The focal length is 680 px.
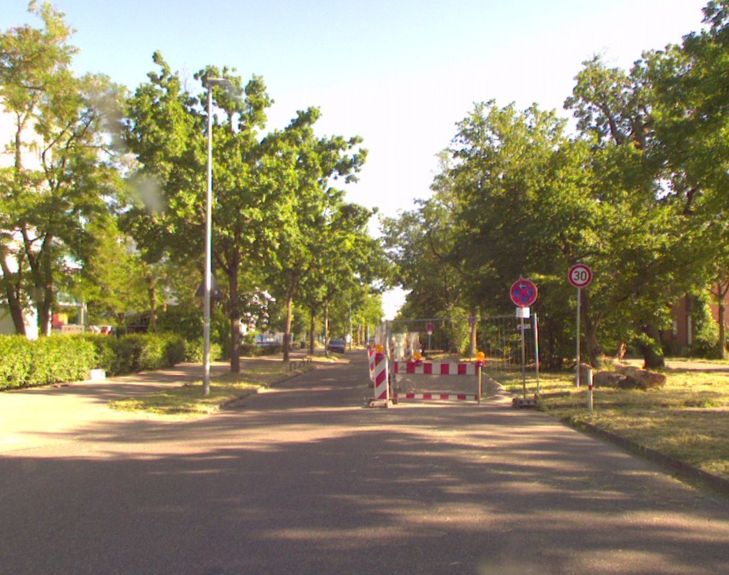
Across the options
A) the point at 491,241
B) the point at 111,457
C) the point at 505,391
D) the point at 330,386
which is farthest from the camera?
the point at 491,241

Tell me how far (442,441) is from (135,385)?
47.8ft

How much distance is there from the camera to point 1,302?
88.9 feet

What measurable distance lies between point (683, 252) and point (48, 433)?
63.1 ft

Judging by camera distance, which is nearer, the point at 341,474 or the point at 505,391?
the point at 341,474

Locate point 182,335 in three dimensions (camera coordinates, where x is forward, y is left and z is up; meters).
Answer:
(38.61, 10.59, -2.76)

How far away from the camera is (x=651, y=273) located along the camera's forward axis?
22.2m

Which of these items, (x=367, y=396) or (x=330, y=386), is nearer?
(x=367, y=396)

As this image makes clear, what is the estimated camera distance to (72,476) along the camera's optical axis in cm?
766

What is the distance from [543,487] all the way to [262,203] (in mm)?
19084

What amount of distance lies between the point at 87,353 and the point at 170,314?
16855 millimetres

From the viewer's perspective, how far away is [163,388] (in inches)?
819

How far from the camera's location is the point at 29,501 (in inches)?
254

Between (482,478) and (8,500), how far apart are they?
490 centimetres

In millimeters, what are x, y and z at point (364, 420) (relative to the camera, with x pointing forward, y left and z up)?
(12668, 27, -2505)

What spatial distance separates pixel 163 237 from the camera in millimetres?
26018

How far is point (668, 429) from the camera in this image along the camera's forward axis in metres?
9.79

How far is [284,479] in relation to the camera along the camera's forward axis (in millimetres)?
7255

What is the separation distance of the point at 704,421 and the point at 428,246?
3464 cm

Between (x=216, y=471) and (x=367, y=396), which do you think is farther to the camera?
(x=367, y=396)

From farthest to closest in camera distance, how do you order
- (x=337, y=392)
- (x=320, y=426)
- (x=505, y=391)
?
(x=337, y=392) → (x=505, y=391) → (x=320, y=426)

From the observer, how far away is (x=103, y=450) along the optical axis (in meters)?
9.77

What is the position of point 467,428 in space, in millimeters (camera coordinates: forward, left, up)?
(11474, -1726, -2395)
